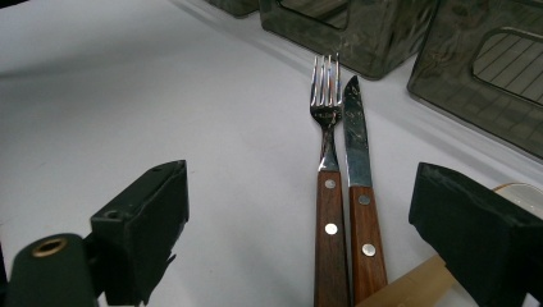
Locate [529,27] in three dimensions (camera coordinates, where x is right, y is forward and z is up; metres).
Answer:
(0.124, 0.134, 0.061)

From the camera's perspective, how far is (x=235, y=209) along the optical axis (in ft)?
0.522

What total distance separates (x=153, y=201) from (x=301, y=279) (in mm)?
90

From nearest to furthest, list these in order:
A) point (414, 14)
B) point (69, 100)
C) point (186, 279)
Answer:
1. point (186, 279)
2. point (414, 14)
3. point (69, 100)

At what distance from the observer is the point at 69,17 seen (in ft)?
1.219

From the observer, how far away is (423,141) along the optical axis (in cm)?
17.8

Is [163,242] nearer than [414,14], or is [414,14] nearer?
[163,242]

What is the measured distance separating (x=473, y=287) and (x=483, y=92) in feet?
0.458

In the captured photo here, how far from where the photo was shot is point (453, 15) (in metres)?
0.155

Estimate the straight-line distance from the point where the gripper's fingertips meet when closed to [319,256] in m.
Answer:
0.047

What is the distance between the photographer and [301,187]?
16.5 centimetres

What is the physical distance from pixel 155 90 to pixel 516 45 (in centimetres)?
31.3

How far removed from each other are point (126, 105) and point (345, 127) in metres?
0.178

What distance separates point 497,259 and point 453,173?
2.7cm

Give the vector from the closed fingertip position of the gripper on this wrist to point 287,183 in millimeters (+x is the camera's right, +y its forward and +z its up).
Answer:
(1, 55, -11)

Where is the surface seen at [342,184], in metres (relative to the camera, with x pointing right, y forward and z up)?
(0.042, 0.163, -0.018)

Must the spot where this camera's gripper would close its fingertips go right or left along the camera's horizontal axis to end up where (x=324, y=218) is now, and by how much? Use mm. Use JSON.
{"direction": "right", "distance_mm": 18}

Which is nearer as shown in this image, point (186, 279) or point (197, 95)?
point (186, 279)

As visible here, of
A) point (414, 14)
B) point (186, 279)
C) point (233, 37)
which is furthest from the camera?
point (233, 37)

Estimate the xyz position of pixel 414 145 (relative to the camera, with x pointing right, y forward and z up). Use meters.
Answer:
(0.091, 0.177, 0.005)

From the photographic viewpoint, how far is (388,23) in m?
0.189

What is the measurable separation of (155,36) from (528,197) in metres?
0.349

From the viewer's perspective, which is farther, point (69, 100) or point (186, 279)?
point (69, 100)

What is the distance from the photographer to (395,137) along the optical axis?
18.3 centimetres

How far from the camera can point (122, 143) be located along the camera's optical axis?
203 mm

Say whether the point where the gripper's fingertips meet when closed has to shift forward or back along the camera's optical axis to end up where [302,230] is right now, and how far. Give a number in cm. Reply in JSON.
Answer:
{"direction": "forward", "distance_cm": 3.5}

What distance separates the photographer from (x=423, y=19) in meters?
0.213
